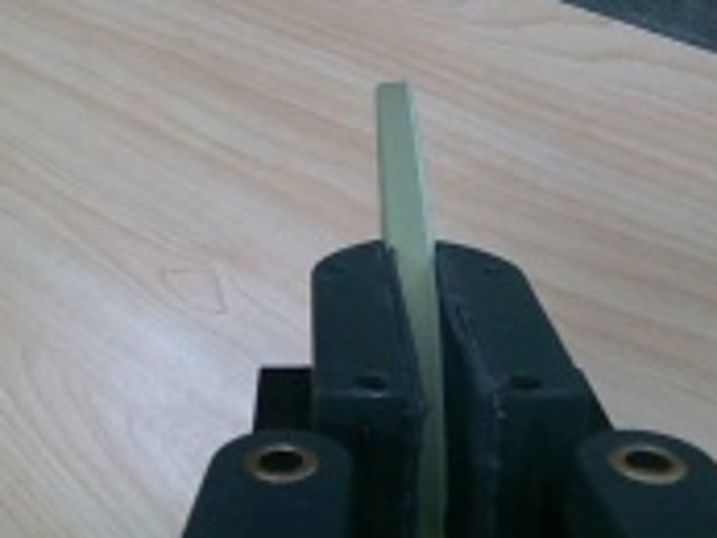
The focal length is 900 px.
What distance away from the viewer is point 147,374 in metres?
0.312

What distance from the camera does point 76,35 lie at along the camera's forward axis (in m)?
0.408

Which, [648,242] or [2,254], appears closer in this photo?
[648,242]

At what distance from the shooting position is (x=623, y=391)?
0.934ft

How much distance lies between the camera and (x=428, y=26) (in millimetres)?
378

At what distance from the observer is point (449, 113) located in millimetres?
353

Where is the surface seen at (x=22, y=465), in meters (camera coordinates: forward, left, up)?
(0.300, 0.113, -0.066)

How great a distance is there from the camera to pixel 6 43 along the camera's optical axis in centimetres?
41.2

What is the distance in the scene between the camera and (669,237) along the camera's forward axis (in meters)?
0.311

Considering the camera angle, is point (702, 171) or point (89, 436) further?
point (702, 171)

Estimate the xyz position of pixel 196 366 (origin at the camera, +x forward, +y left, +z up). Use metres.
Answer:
(0.311, 0.056, -0.034)

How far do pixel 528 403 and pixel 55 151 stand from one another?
1.094ft

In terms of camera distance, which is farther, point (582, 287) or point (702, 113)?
point (702, 113)

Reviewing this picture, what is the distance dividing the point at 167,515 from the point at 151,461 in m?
0.019

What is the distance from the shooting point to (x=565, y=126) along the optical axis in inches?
13.47

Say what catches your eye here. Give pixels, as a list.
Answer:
- plate [408, 208]

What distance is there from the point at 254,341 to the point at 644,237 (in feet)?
0.455

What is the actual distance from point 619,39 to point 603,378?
14.8 cm
